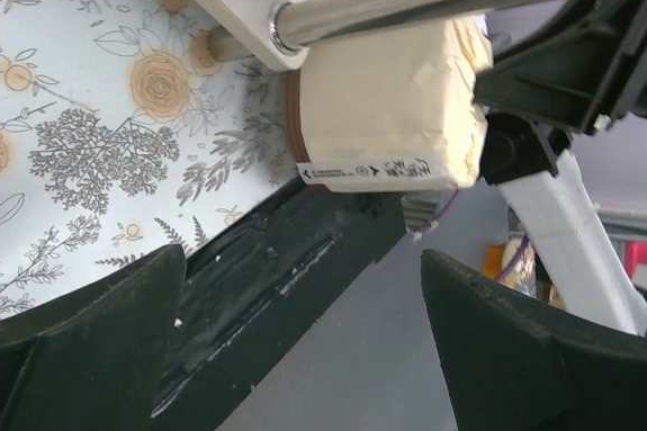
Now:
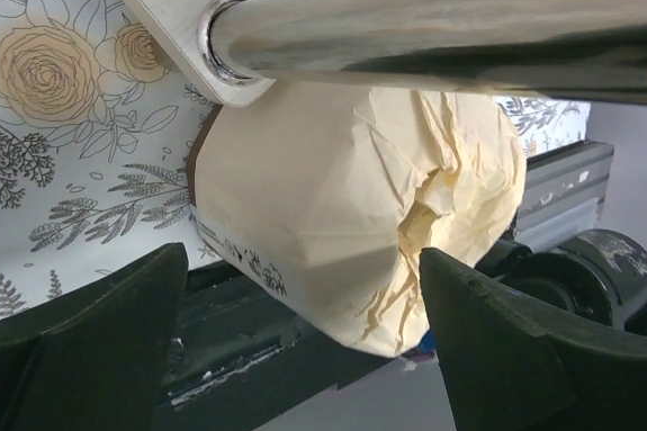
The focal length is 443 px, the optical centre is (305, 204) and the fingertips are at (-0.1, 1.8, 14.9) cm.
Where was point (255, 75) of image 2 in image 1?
[300, 47]
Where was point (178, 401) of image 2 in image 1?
[284, 291]
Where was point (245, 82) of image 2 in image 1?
[297, 52]
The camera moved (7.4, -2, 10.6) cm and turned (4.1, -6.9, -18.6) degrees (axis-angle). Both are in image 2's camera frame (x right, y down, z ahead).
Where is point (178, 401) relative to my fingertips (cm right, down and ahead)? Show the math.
In image 1: (284, 291)
Lens distortion: small
Corrected for the turn = (284, 291) rotated by (-4.1, 6.9, 18.6) degrees = (304, 321)
Disparity in x = 304 − 178 = 126 px
Pixels from centre = 304 − 305 = -1 px
Depth = (focal length × move right − pixels from centre × move ahead) / disparity = (443 × 7.4 − (-1) × 10.6) / 126 = (3278.2 − (-10.6)) / 126 = 3288.8 / 126 = 26.1 cm
Right of the camera = (x − centre x) × depth / focal length = (178 − 305) × 26.1 / 443 = -7.5 cm
Down from the camera = (y − centre y) × depth / focal length = (401 − 204) × 26.1 / 443 = 11.6 cm
From the fingertips = (right, down, depth) − fingertips = (-7.5, 11.6, 26.1) − (-0.1, 1.8, 14.9) = (-7.4, 9.8, 11.2) cm
Between the fingers? no
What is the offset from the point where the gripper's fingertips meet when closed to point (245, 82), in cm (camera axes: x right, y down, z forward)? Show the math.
In image 1: (297, 52)
Lens distortion: small
Corrected for the turn = (297, 52) rotated by (-4.1, 6.9, 18.6) degrees = (393, 98)
Disparity in x = 393 − 245 = 148 px
Pixels from centre = 393 − 305 = 88 px
Depth = (focal length × move right − pixels from centre × move ahead) / disparity = (443 × 7.4 − 88 × 10.6) / 148 = (3278.2 − 932.8) / 148 = 2345.4 / 148 = 15.8 cm
Right of the camera = (x − centre x) × depth / focal length = (245 − 305) × 15.8 / 443 = -2.1 cm
Down from the camera = (y − centre y) × depth / focal length = (82 − 204) × 15.8 / 443 = -4.4 cm
From the fingertips = (right, down, depth) − fingertips = (-2.1, -4.4, 15.8) − (-0.1, 1.8, 14.9) = (-2.0, -6.2, 0.9) cm
Between the fingers? no
